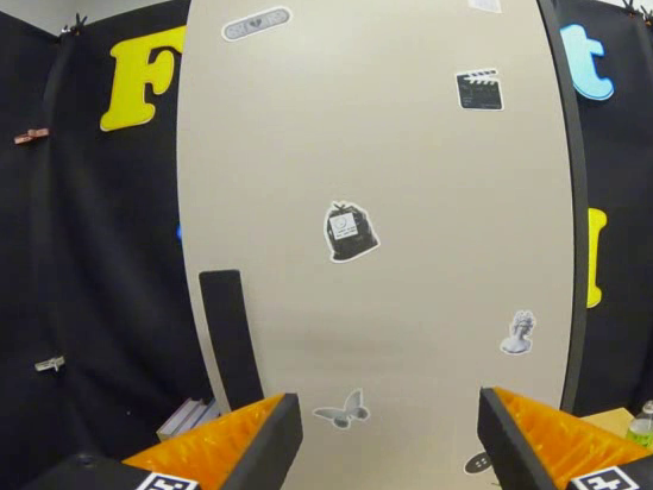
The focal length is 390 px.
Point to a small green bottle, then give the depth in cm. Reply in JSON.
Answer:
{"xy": [644, 423], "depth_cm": 46.4}

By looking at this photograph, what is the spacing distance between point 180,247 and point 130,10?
0.82 m

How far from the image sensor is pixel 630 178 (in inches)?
32.67

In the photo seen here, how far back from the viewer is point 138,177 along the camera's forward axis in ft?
2.79

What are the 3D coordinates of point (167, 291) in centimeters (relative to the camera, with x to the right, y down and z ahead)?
(-38.0, 12.7, 86.7)

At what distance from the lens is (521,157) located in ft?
1.05

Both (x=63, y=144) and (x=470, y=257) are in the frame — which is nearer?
(x=470, y=257)

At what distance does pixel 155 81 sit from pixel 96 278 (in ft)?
1.85

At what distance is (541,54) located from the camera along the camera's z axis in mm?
309

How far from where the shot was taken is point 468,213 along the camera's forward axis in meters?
0.33

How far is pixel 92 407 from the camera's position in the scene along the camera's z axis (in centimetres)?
80.9

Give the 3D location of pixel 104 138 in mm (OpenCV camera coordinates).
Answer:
(-581, -297, 848)

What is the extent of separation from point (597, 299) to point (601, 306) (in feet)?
0.10

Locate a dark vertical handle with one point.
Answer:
(232, 337)

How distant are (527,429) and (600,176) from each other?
40.77 inches

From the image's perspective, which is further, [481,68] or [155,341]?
[155,341]

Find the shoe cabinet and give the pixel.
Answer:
[381, 264]

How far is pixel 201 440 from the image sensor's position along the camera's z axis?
11.0 cm

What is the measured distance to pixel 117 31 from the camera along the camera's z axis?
0.82 meters

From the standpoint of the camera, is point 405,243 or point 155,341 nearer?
point 405,243
